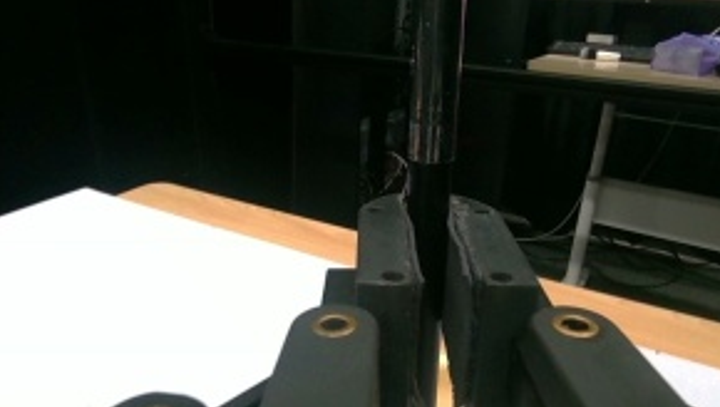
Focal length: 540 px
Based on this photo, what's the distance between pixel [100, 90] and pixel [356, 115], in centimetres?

Roughly 66.9 centimetres.

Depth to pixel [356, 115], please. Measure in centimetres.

Roughly 158.5 centimetres.

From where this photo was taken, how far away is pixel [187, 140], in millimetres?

Roughly 1543 millimetres.

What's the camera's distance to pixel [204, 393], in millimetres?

Roughly 320 millimetres.

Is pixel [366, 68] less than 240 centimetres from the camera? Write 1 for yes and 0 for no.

1

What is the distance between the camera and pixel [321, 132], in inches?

Roughly 61.8 inches.

